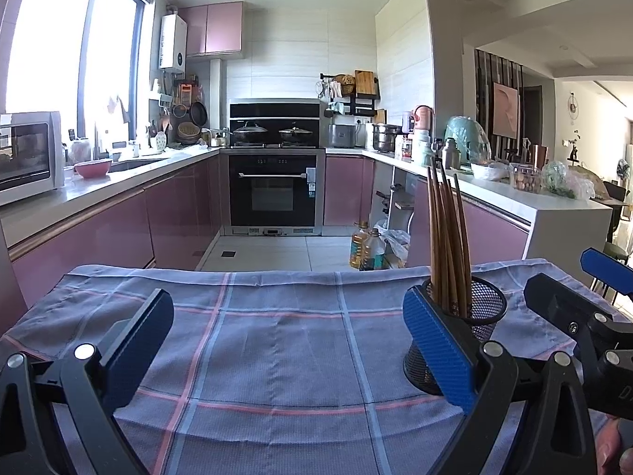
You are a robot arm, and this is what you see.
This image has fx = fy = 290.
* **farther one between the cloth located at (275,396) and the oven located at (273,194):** oven
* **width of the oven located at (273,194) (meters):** 0.84
